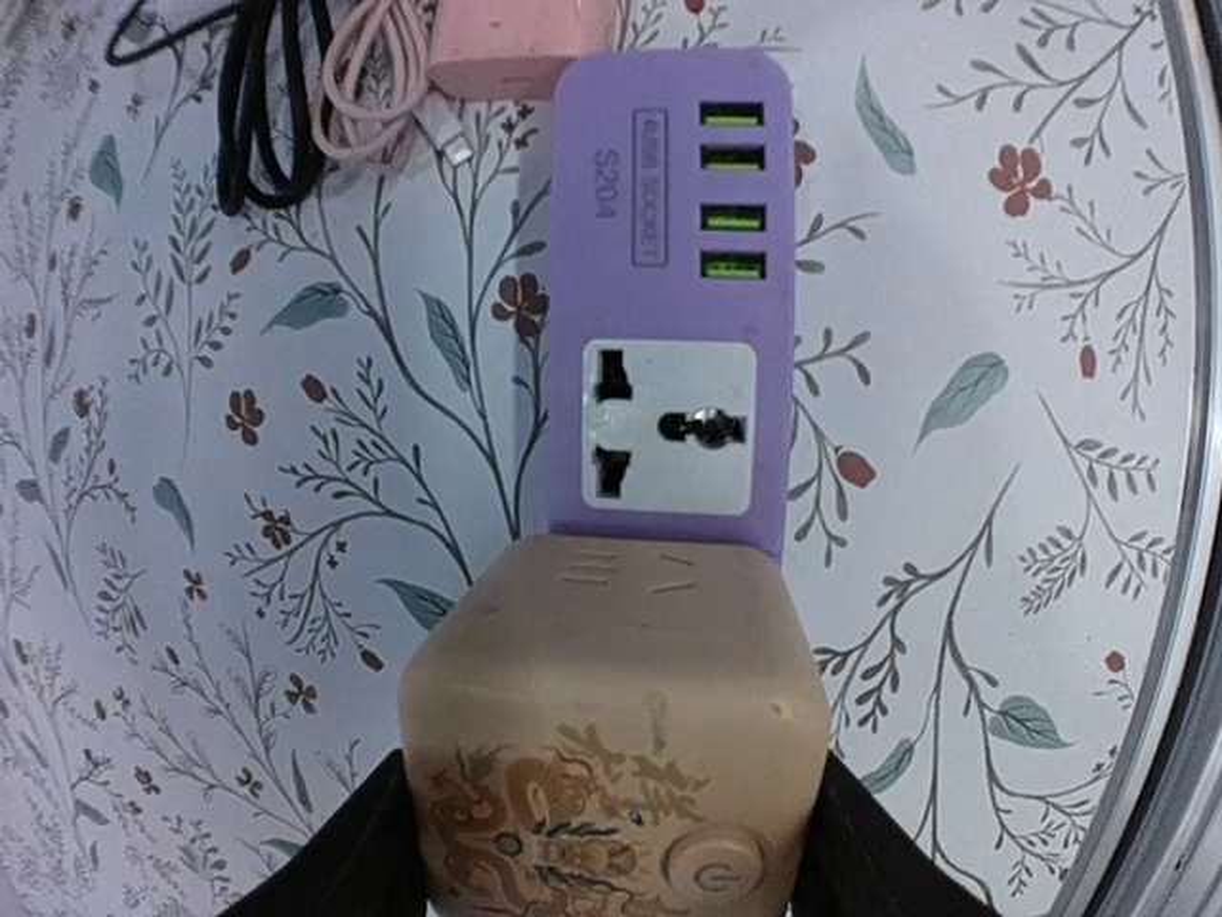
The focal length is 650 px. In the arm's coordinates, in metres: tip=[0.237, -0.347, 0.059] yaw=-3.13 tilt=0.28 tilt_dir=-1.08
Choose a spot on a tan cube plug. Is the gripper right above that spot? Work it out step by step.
Tan cube plug: at (615, 707)
Spot straight below the gripper: (607, 786)
Gap right in the picture ≈ 0.003 m
Gap up in the picture ≈ 0.026 m
Picture right, in the arm's axes = (cos(yaw), sin(yaw)) = (cos(-3.13), sin(-3.13)) = (-1.000, -0.012)
Picture up, in the arm's axes = (-sin(yaw), cos(yaw)) = (0.012, -1.000)
Move = gap right · picture right + gap up · picture up = 0.003 · (-1.000, -0.012) + 0.026 · (0.012, -1.000) = (-0.003, -0.026) m
New position = tip + move = (0.237, -0.347) + (-0.003, -0.026) = (0.234, -0.373) m
Length of the move = √((-0.003)² + (-0.026)²) = 0.026 m
Lined up (within 0.02 m)? 0.026 ≥ 0.02, so no
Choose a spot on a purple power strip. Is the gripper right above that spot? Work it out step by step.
Purple power strip: at (669, 249)
Spot straight below the gripper: (607, 786)
Gap right in the picture ≈ 0.005 m
Gap up in the picture ≈ 0.085 m
Picture right, in the arm's axes = (cos(yaw), sin(yaw)) = (cos(-3.13), sin(-3.13)) = (-1.000, -0.012)
Picture up, in the arm's axes = (-sin(yaw), cos(yaw)) = (0.012, -1.000)
Move = gap right · picture right + gap up · picture up = 0.005 · (-1.000, -0.012) + 0.085 · (0.012, -1.000) = (-0.004, -0.085) m
New position = tip + move = (0.237, -0.347) + (-0.004, -0.085) = (0.233, -0.432) m
Length of the move = √((-0.004)² + (-0.085)²) = 0.085 m
Lined up (within 0.02 m)? 0.085 ≥ 0.02, so no
